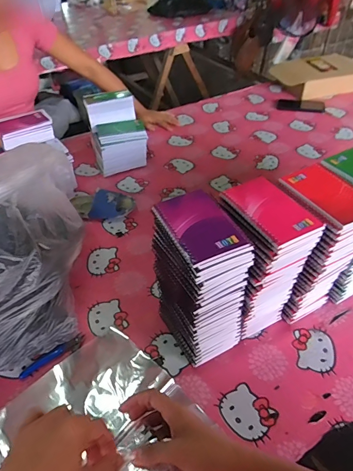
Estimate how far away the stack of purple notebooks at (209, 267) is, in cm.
58.7
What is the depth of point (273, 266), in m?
0.551
